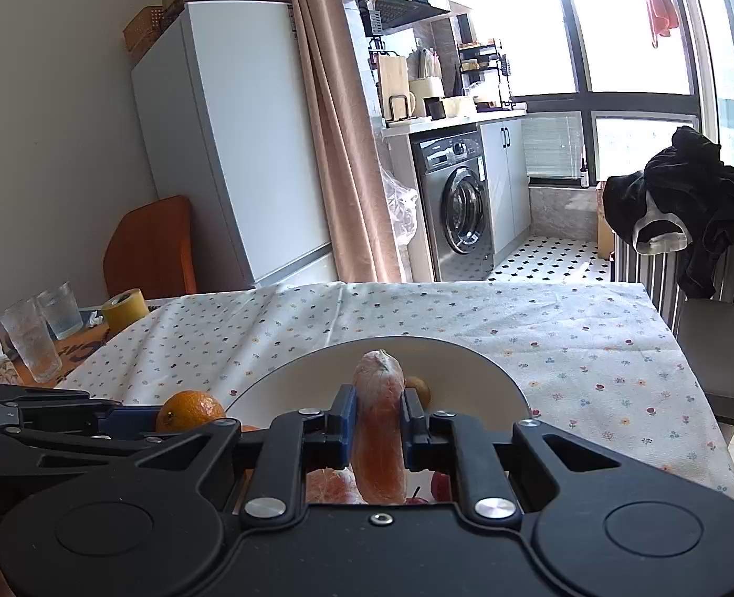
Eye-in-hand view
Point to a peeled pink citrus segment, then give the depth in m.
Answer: (x=378, y=427), 0.120 m
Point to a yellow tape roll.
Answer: (x=124, y=309)
